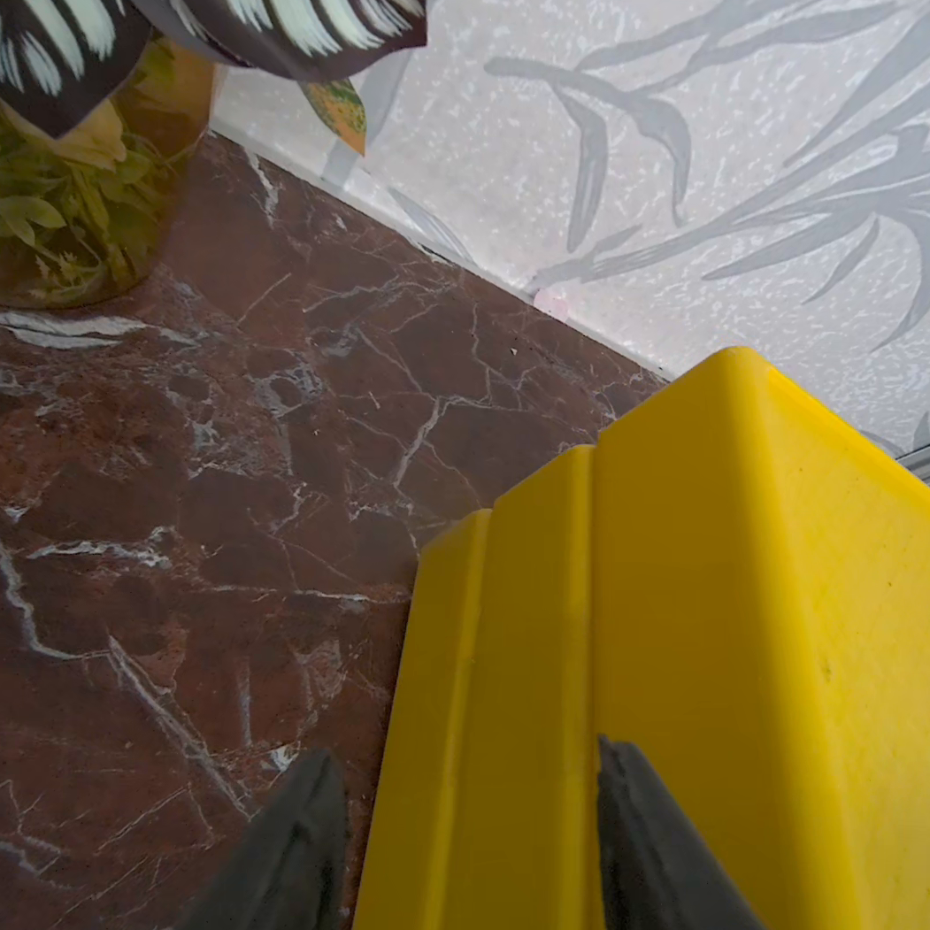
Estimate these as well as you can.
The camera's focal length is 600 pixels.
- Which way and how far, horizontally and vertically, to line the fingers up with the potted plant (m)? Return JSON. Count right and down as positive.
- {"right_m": -0.103, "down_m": -0.101}
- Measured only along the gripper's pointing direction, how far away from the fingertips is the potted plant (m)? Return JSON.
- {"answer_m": 0.094}
